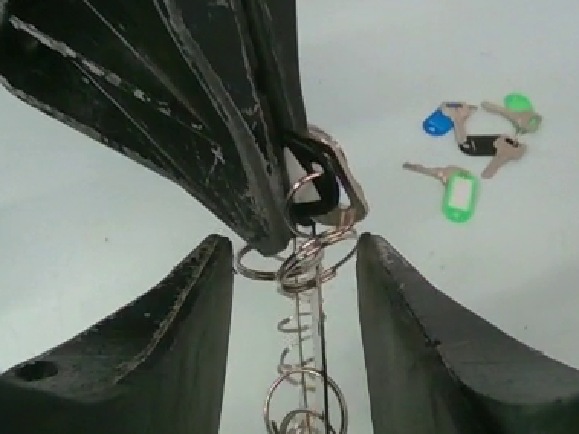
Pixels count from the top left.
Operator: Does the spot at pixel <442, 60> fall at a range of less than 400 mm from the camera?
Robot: no
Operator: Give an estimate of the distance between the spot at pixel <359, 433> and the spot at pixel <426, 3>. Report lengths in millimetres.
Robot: Somewhere around 467 mm.
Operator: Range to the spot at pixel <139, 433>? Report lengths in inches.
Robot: Its depth is about 2.4 in.
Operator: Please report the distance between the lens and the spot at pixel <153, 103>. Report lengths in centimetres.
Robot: Roughly 13.7 cm.
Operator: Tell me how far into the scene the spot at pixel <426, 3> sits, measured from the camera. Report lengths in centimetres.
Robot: It's about 68.0 cm away.
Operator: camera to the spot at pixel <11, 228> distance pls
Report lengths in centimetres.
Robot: I'd estimate 49.0 cm.
